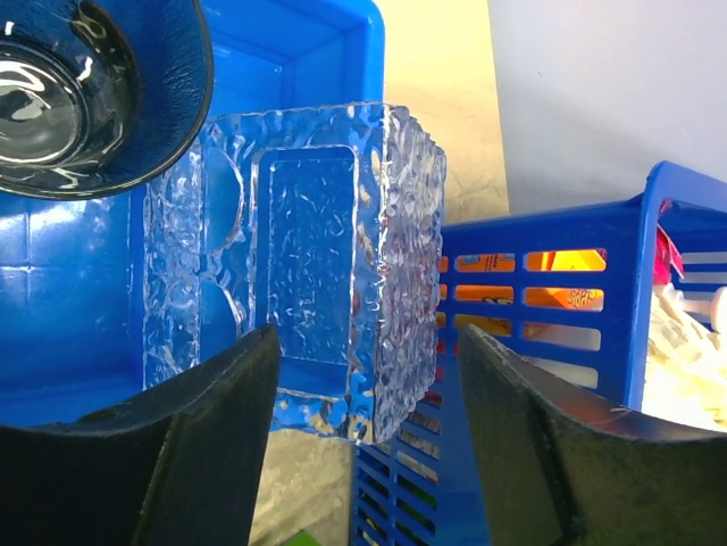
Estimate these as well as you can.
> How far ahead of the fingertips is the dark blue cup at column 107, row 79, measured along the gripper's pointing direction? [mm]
Around 82mm forward.
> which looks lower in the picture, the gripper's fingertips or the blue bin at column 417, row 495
In the picture, the blue bin at column 417, row 495 appears lower than the gripper's fingertips.
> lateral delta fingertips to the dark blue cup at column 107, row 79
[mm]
98mm left.
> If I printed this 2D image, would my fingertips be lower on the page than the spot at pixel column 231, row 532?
No.
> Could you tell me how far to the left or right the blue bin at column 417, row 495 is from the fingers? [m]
Roughly 0.030m right for the blue bin at column 417, row 495.
